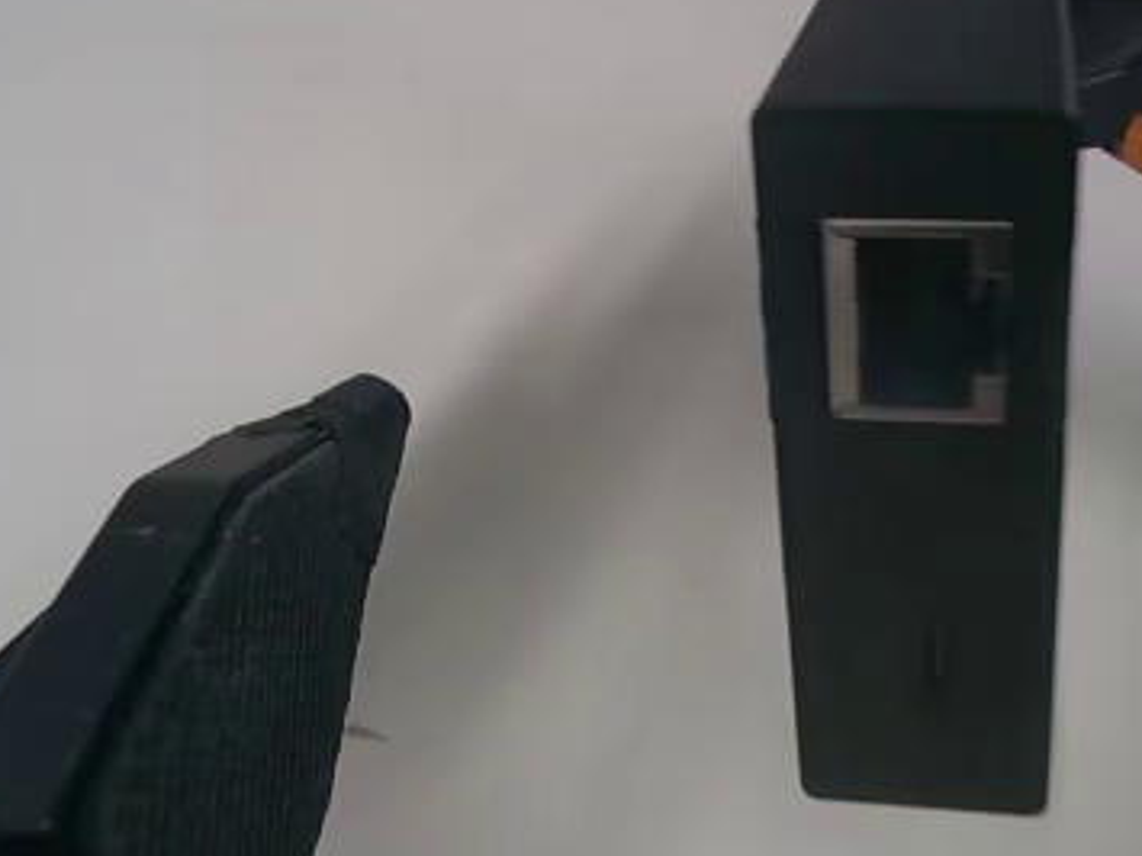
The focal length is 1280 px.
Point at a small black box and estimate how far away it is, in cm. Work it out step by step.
Position in the image: (911, 130)
Edges: (770, 376), (1063, 376)
Size in the image = 1063 − 770 = 293 px
True size ≈ 1.8 cm
Distance = focal length × true size ÷ size in the image = 1280 × 1.8 ÷ 293 = 7.9 cm
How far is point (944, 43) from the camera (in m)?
0.09
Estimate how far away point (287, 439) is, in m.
0.09
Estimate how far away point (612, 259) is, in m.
0.37
